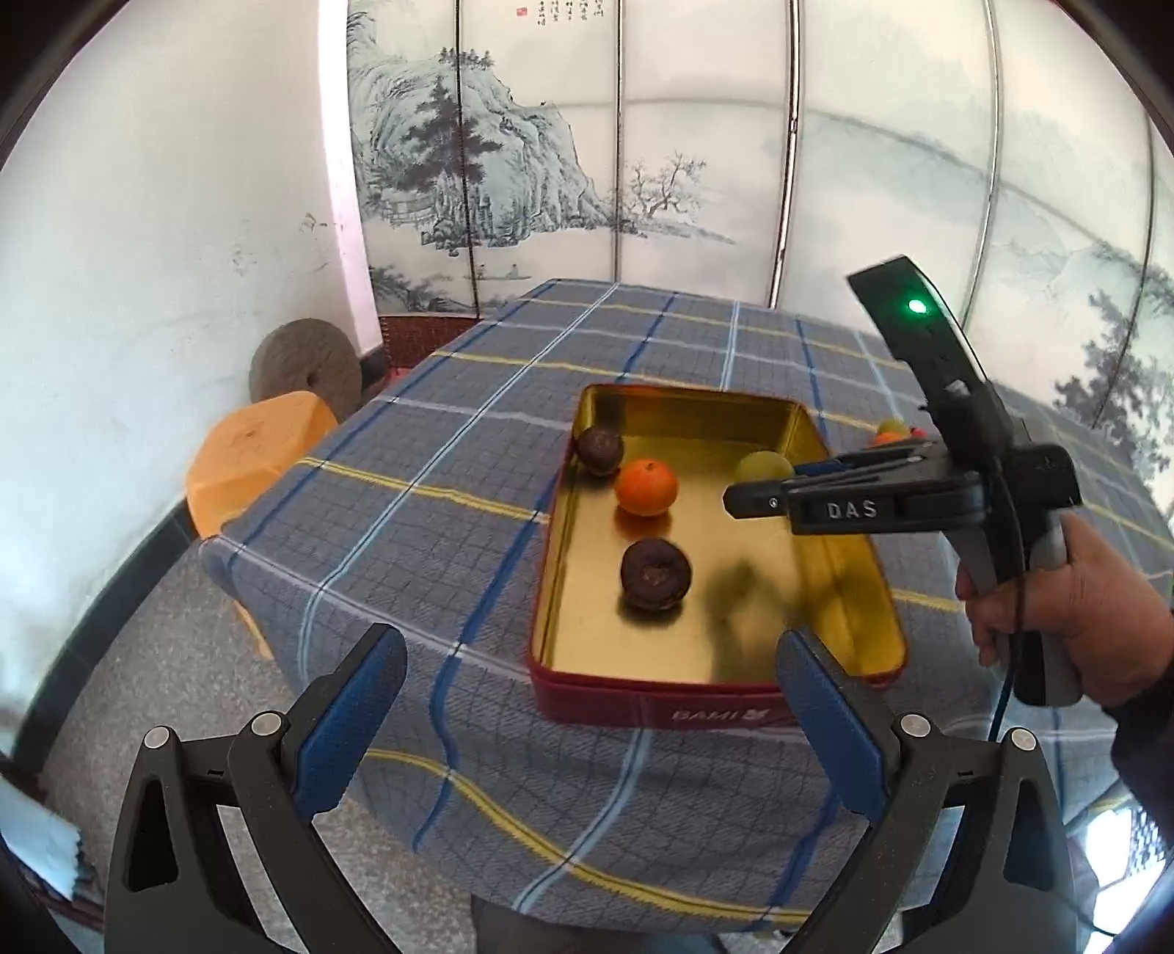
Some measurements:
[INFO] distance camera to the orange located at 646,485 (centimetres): 28.3
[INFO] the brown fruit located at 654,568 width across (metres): 0.040
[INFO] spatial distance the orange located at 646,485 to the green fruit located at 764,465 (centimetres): 7.5
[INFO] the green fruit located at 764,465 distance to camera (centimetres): 25.2
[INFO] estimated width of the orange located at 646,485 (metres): 0.042
